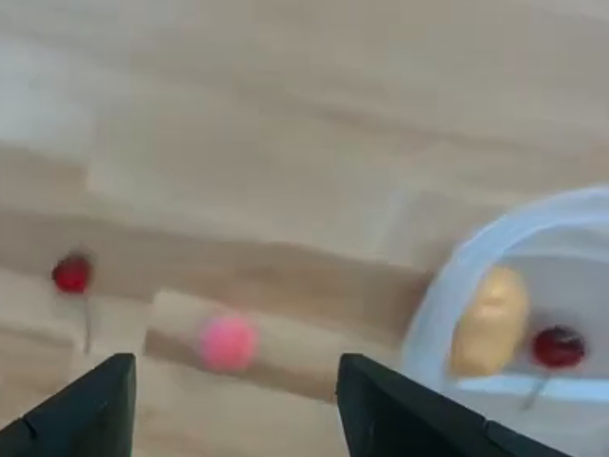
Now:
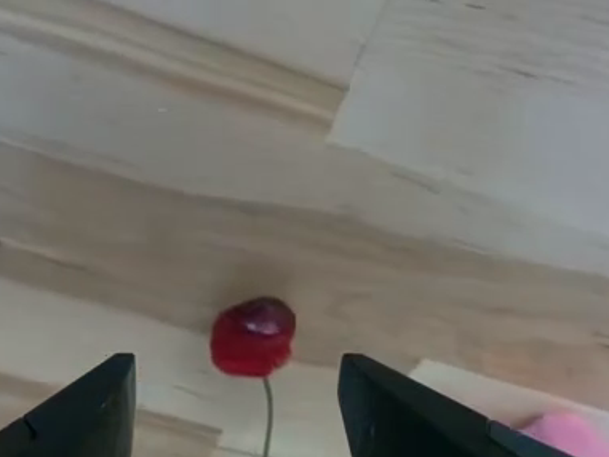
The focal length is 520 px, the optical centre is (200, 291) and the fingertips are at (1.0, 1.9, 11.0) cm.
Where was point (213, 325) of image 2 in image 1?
[55, 274]
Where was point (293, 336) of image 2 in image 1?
[88, 276]
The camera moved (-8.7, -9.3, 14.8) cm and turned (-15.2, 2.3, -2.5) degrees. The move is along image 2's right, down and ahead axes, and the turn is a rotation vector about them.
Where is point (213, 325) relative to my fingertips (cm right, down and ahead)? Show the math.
Same point in image 1: (55, 274)
Lens distortion: small
Corrected for the turn = (55, 274) rotated by (15.2, -2.3, 2.5) degrees = (29, 123)
Parallax in y = 123 − 325 = -202 px
Pixels from centre = 123 − 291 = -168 px
Depth = (focal length × move down − pixels from centre × move ahead) ÷ parallax = (520 × (-9.3) − (-168) × 14.8) ÷ (-202) = (-4836 − (-2486.4)) ÷ (-202) = -2349.6 ÷ (-202) = 11.6 cm
Right of the camera = (x − centre x) × depth ÷ focal length = (213 − 200) × 11.6 ÷ 520 = 0.3 cm
Down from the camera = (y − centre y) × depth ÷ focal length = (325 − 291) × 11.6 ÷ 520 = 0.8 cm
Offset = (right, down, depth) − fingertips = (0.3, 0.8, 11.6) − (1.0, 1.9, 11.0) = (-0.7, -1.1, 0.6) cm
Between the fingers? maybe
